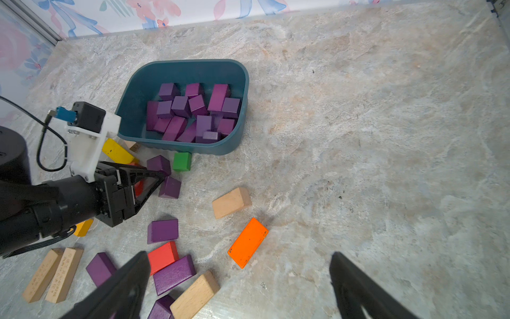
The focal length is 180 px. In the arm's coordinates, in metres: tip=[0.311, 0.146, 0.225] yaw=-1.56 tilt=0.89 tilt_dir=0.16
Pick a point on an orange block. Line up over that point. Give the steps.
Orange block: at (247, 243)
Where the gripper would land: (268, 249)
Gap right in the image: about -0.029 m
Gap up in the image: about 0.008 m
Image right, in the arm's axes = (cos(yaw), sin(yaw)) = (cos(-1.56), sin(-1.56)) = (0.011, -1.000)
Image up, in the arm's axes = (-sin(yaw), cos(yaw)) = (1.000, 0.011)
Move = gap right * image right + gap up * image up = -0.029 * (0.011, -1.000) + 0.008 * (1.000, 0.011) = (0.008, 0.029) m
Target = tip + move = (0.311, 0.146) + (0.008, 0.029) = (0.319, 0.175) m
Distance to move = sqrt(0.008^2 + 0.029^2) = 0.030 m
Already lined up (within 0.02 m)? 0.030 >= 0.02, so no
